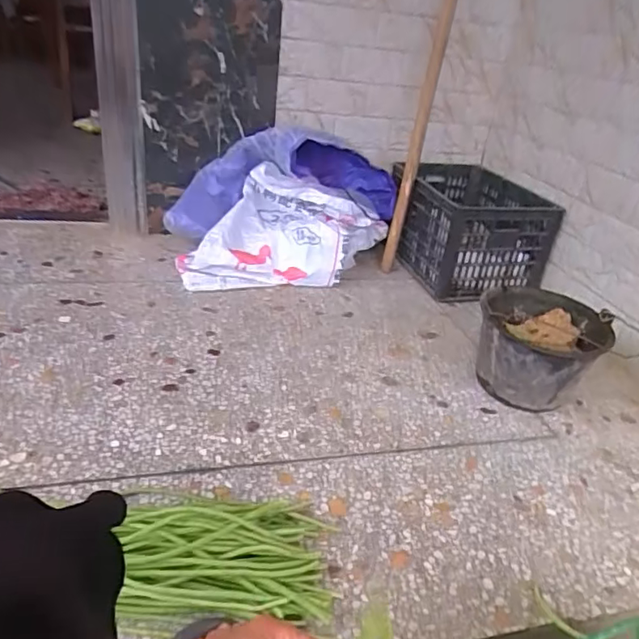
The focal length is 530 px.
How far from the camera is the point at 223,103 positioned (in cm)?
154.8

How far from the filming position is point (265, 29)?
1.49 m

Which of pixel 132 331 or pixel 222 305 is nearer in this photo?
pixel 132 331

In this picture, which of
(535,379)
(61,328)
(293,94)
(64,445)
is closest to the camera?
(64,445)

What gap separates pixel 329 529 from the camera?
815 mm

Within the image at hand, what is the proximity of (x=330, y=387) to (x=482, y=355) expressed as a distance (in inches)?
12.86

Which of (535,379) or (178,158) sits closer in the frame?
(535,379)

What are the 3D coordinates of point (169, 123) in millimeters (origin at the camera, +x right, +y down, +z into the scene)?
(-412, -539, 1468)

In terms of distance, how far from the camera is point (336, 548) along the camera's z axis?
79.0cm

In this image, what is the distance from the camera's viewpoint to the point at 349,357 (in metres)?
1.23

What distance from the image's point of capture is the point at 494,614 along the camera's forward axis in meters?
0.73

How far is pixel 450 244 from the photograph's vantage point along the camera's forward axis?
145.7 cm

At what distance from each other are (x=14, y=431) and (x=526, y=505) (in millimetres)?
874

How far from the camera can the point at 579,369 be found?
102.3 cm

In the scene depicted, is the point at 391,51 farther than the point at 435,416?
Yes

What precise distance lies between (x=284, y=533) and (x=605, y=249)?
1.07m

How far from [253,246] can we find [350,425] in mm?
650

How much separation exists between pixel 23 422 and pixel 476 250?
3.756ft

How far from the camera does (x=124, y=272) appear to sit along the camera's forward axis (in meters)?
1.43

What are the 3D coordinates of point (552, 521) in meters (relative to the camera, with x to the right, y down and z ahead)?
(0.382, 0.331, 0.875)

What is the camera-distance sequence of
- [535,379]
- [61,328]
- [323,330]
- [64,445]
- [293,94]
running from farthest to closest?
[293,94], [323,330], [61,328], [535,379], [64,445]

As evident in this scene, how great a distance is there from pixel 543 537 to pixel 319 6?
1.43 metres

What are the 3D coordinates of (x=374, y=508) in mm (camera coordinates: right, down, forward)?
(89, 304, 861)
